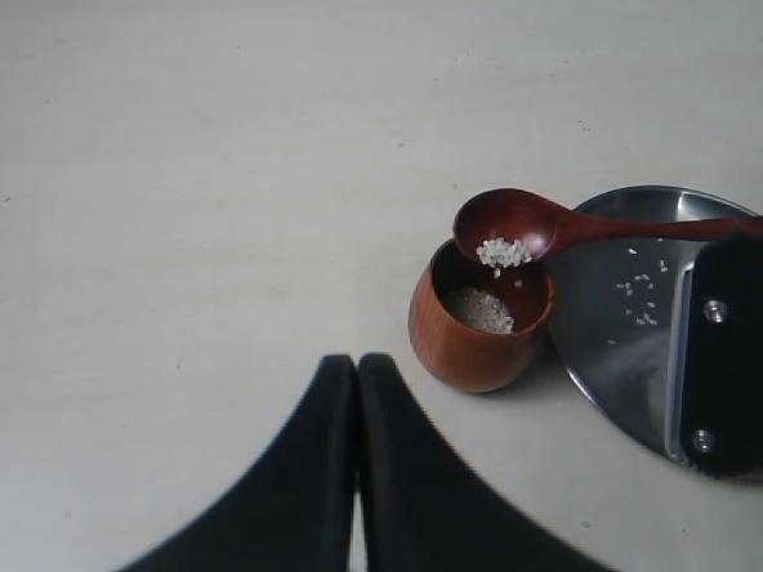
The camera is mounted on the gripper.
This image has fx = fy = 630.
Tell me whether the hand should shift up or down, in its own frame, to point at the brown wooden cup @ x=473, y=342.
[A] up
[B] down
[B] down
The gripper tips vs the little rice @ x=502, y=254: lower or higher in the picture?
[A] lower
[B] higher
[A] lower
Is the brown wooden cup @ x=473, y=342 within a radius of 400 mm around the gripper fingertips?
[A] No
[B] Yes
[B] Yes
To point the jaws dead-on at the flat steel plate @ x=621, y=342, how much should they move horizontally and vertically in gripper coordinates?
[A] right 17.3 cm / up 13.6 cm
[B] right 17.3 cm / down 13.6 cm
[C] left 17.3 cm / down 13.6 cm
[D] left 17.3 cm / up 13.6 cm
[B] right 17.3 cm / down 13.6 cm
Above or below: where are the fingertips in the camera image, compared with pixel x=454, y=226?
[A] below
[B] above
[A] below
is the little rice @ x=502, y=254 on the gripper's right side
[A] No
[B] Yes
[B] Yes
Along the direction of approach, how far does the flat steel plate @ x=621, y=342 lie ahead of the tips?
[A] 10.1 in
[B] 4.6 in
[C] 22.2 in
[A] 10.1 in
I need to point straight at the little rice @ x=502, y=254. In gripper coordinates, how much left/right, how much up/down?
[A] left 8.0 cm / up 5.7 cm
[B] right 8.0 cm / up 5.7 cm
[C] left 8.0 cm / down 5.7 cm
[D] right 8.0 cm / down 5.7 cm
[D] right 8.0 cm / down 5.7 cm
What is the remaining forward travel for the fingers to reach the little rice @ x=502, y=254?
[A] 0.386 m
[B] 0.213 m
[B] 0.213 m
